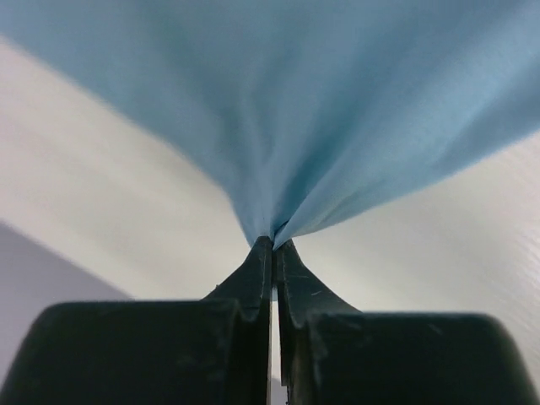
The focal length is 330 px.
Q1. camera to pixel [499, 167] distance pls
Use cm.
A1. 14.0 centimeters

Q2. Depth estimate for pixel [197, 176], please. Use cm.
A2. 19.3 centimeters

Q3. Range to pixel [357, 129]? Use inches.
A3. 5.7 inches

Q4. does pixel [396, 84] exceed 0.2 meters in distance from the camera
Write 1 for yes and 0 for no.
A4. 0

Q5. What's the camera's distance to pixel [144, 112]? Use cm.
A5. 17.5 centimeters

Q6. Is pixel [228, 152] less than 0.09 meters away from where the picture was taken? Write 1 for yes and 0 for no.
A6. 0

